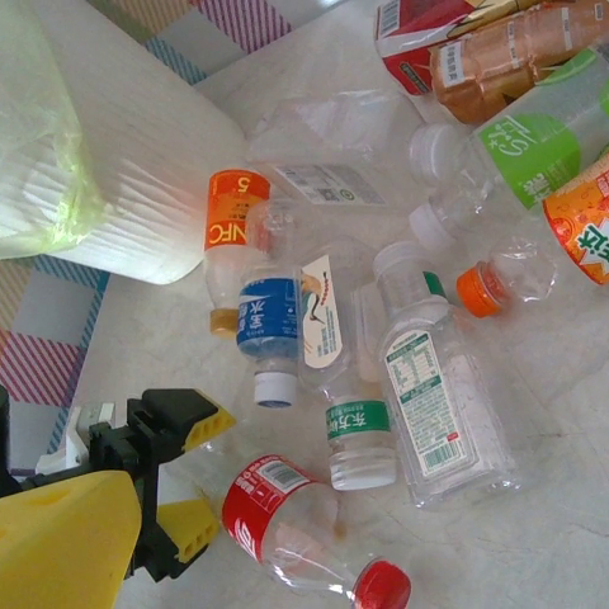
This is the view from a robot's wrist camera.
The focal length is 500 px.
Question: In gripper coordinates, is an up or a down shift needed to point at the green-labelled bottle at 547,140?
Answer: up

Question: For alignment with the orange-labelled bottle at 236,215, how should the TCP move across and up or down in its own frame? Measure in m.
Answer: left 0.126, down 0.049

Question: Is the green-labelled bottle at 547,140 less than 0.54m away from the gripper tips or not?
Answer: yes

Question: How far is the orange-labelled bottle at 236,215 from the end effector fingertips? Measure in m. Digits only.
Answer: 0.386

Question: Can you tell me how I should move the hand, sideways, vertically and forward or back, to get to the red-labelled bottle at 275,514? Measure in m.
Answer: left 0.062, down 0.172, forward 0.145

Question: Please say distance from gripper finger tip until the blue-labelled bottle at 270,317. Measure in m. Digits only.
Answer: 0.278

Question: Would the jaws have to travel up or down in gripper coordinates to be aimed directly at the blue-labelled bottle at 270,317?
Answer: down

